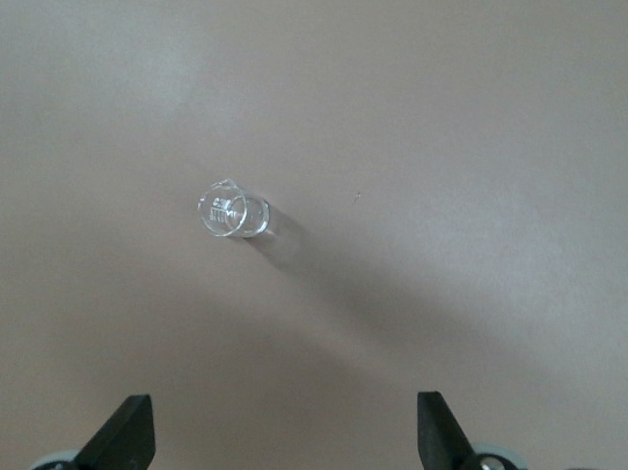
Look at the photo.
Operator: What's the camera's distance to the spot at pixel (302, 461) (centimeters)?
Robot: around 41.8 cm
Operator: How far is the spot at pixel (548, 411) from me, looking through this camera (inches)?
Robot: around 14.3 in
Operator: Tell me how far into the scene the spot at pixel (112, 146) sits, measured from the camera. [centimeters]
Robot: around 50.0 cm
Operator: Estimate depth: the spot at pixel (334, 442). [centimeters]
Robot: around 41.0 cm
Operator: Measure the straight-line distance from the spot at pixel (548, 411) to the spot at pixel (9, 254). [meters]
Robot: around 0.594 m
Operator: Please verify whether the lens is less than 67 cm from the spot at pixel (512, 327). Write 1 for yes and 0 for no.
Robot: 1
